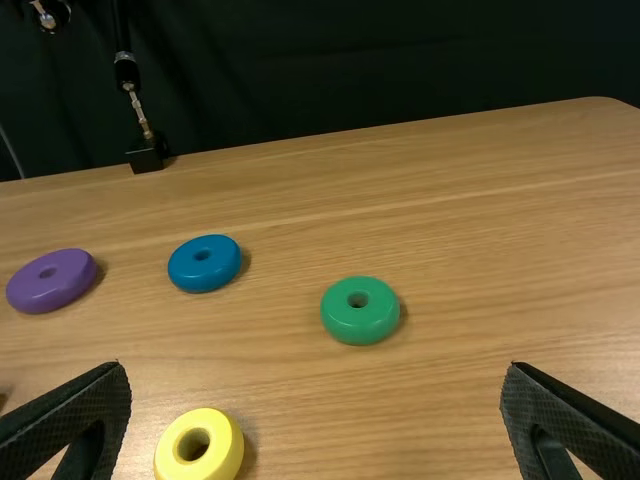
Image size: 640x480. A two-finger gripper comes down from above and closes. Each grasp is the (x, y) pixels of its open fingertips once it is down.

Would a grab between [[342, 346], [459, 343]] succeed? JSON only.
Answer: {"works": false, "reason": "finger_hits_object"}

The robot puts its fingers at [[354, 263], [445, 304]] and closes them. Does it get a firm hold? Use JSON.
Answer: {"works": false, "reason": "misses"}

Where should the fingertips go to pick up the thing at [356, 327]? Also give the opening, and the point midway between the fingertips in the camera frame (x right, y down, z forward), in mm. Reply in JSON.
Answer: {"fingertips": [[307, 320], [413, 313]], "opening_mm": 79, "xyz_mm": [34, 56, 291]}

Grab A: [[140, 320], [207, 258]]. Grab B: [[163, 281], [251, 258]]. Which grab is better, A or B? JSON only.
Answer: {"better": "B", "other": "finger_hits_object"}

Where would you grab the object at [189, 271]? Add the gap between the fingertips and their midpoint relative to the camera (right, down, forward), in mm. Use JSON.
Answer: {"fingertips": [[160, 285], [251, 251]], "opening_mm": 88, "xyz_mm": [-99, 24, 363]}

